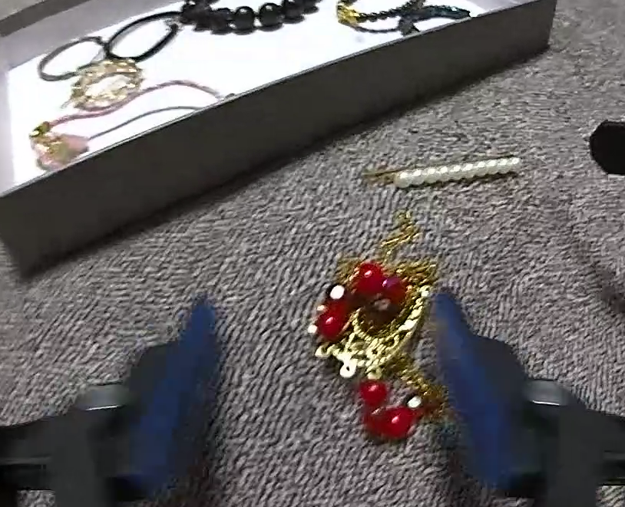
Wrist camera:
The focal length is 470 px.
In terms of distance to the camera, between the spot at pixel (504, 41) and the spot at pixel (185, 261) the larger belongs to the spot at pixel (504, 41).
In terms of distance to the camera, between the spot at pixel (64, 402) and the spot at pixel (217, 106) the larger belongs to the spot at pixel (217, 106).
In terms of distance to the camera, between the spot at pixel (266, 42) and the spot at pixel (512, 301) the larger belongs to the spot at pixel (266, 42).
